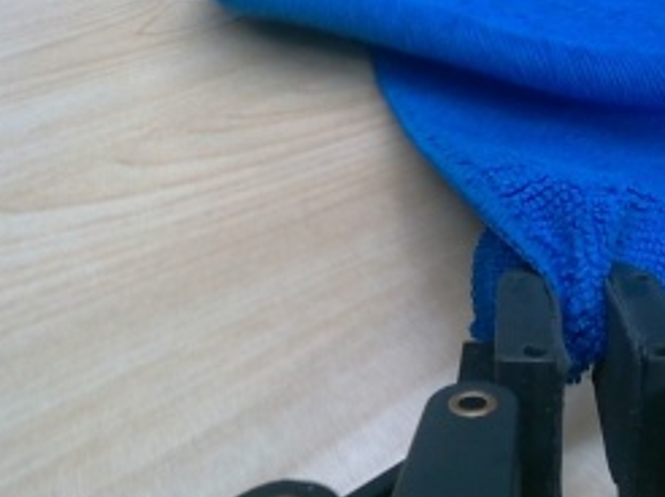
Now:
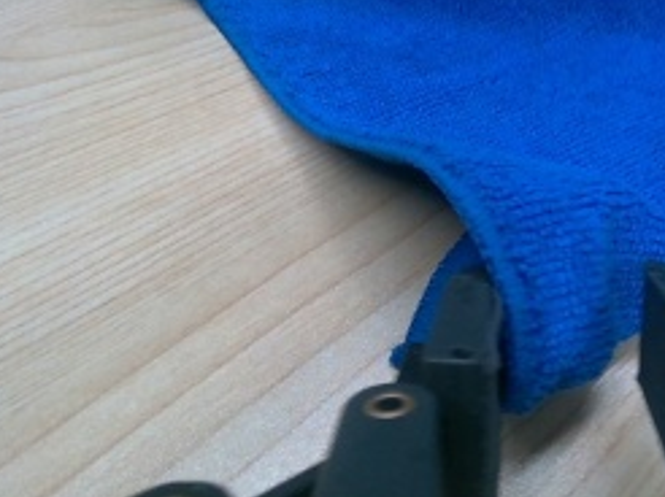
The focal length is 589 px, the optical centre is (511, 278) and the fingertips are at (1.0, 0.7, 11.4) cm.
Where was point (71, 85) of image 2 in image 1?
[185, 193]
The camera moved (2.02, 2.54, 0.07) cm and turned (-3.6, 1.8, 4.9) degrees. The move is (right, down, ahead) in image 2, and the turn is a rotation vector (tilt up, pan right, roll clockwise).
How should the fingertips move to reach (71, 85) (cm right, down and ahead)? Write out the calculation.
Same point in image 1: (185, 193)
Lens distortion: small
Corrected for the turn = (185, 193) rotated by (3.6, -1.8, -4.9) degrees = (149, 183)
Disparity in y = 183 - 85 = 98 px
Pixels from centre = 183 - 278 = -95 px
Depth = (focal length * move down - pixels from centre * move ahead) / disparity = (589 * 2.54 - (-95) * 0.07) / 98 = (1496.06 - (-6.65)) / 98 = 1502.71 / 98 = 15.3 cm
Right of the camera ≈ -11.6 cm
Down from the camera ≈ -5.1 cm
Offset = (right, down, depth) - fingertips = (-11.6, -5.1, 15.3) - (1.0, 0.7, 11.4) = (-12.6, -5.8, 3.9) cm
If I closed now, would that point be between the fingertips? no
